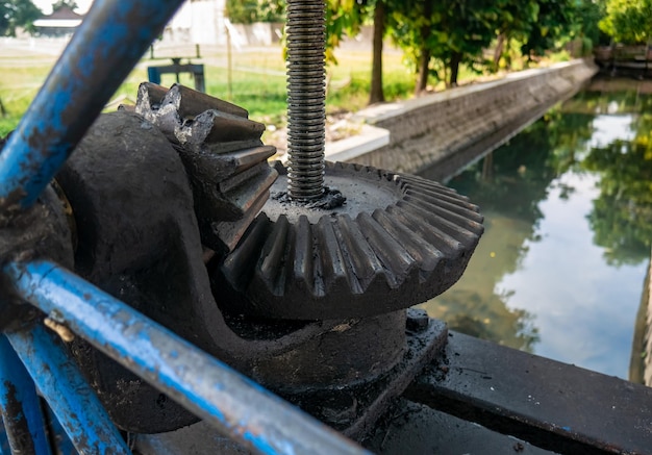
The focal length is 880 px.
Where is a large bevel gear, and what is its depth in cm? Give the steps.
Position in the image: (354, 248)
Edge pixels: (225, 277), (481, 219)
Span in the image = √((481 - 225)² + (277 - 219)²) = 262 px
Physical span ≈ 34.0 cm
Distance from the camera = focal length · physical span / span in the image = 880 · 34.0 / 262 = 114.2 cm
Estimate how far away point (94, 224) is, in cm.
105.0
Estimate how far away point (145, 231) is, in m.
1.060
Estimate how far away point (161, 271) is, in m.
1.075
